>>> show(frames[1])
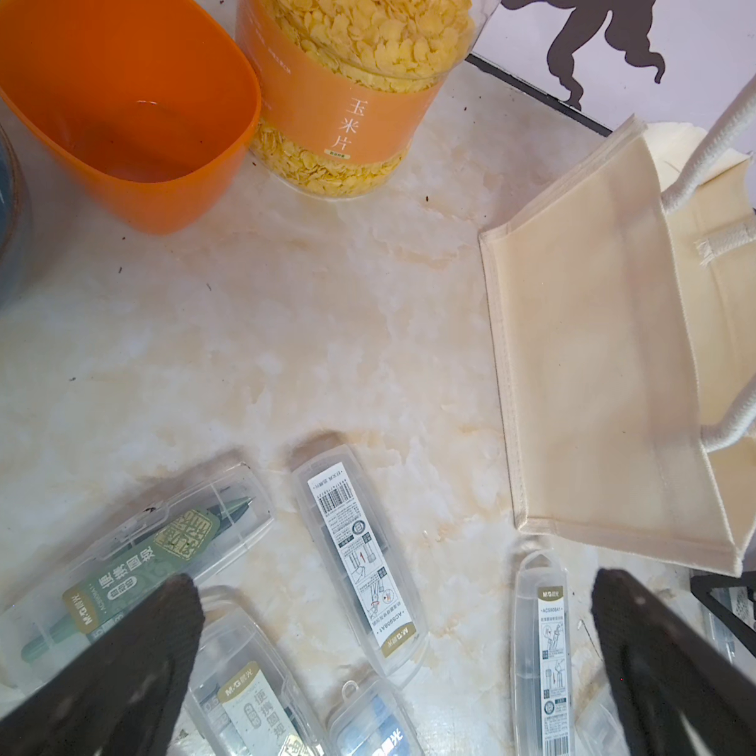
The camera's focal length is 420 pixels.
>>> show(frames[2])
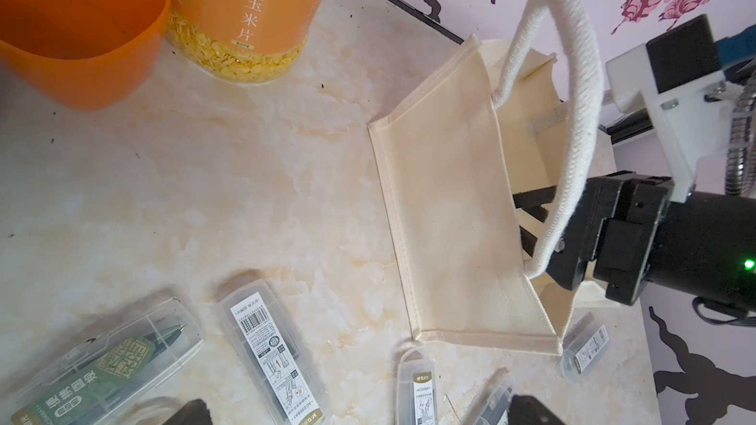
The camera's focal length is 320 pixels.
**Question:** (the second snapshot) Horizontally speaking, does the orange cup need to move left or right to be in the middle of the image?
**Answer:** Right.

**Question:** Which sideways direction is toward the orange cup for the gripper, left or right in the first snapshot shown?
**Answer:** Left.

